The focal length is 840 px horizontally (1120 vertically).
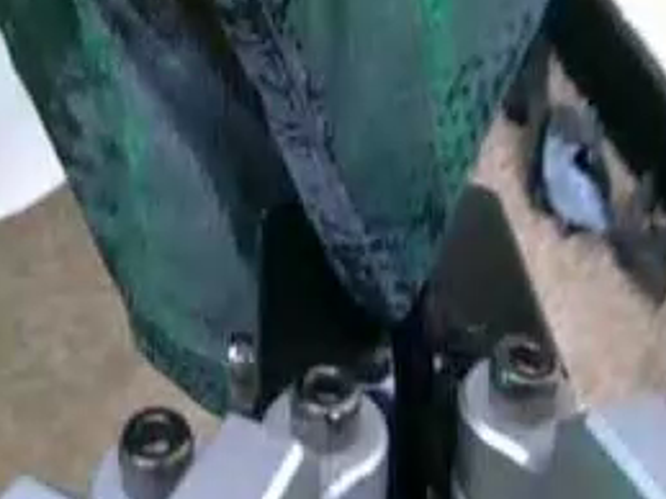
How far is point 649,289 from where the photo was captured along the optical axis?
52.0 cm

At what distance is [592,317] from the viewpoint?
1.598ft

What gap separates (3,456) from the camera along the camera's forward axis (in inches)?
11.63

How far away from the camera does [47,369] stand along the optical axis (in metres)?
0.312

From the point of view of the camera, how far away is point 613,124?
53.8 centimetres

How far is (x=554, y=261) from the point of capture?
1.586 feet

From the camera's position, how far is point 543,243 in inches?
19.00

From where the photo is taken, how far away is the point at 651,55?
1.658ft

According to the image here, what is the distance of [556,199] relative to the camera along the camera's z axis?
0.488 metres
